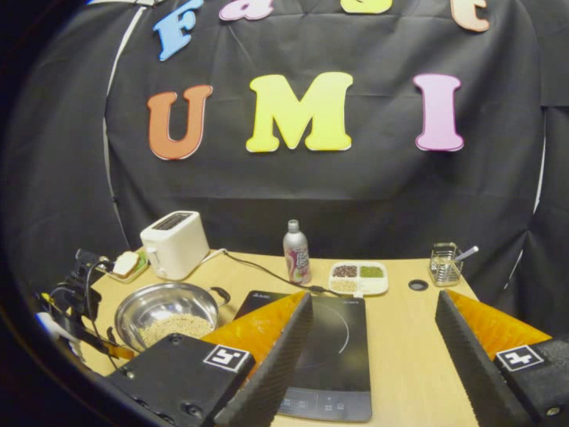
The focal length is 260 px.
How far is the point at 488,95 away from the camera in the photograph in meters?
0.547

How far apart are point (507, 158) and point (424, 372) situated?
78.8 centimetres

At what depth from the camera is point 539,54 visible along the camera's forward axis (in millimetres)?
368

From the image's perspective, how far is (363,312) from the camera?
1.569 ft

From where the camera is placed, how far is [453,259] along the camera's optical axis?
0.548 meters

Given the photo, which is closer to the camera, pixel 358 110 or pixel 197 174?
pixel 358 110

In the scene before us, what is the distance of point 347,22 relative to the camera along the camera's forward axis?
2.083ft

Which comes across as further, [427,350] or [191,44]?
[191,44]

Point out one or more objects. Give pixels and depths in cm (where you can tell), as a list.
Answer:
- cooktop (334, 357): 37.1 cm
- pot (162, 303)

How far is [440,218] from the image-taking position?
29.08 inches

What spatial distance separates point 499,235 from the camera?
2.201 ft

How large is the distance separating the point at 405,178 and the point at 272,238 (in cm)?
51.2

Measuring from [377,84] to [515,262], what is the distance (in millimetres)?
949

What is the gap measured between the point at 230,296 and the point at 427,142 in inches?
30.65

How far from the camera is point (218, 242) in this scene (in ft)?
3.209

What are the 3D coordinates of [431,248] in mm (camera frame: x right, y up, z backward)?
(508, -150, -782)

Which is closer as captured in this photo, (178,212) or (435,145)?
(435,145)

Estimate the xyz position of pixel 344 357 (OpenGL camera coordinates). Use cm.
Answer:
(7.8, -28.5, -37.0)
